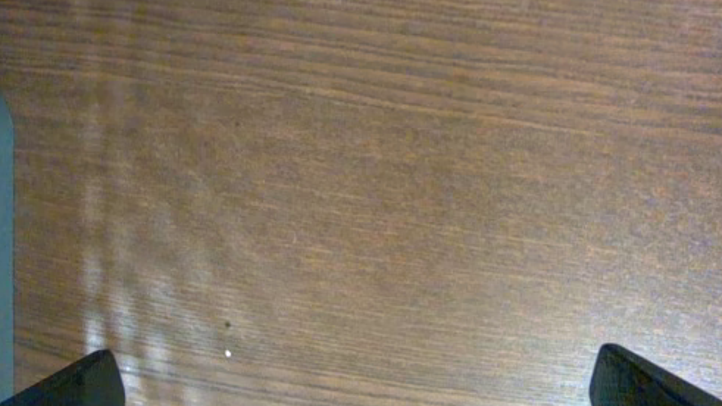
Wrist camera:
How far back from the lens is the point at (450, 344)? 23.8 centimetres or so.
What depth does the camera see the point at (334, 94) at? It's 23.3 centimetres away.
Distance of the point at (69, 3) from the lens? About 24.9 centimetres.
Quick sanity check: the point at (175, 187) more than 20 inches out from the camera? No
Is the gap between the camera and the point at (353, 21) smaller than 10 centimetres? No
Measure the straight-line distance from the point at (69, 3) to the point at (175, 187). Around 11.1 centimetres, point to point.
